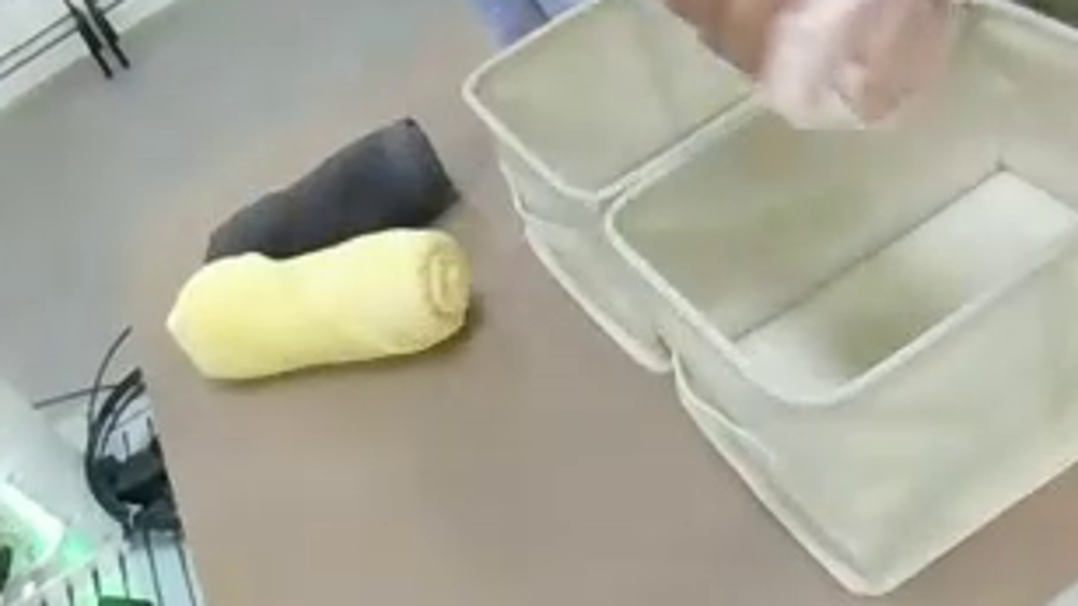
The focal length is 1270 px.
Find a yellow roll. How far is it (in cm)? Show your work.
Position in the image: (372, 299)
Edges: (312, 254), (328, 362)
Apparent size = sqrt((328 - 312)^2 + (362 - 254)^2) = 109 px
Actual size ≈ 7.8 cm
Distance from the camera = focal length * actual size / apparent size = 1270 * 7.8 / 109 = 90.9 cm
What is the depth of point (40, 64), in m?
4.31
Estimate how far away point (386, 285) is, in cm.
87.0
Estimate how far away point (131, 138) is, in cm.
366.5
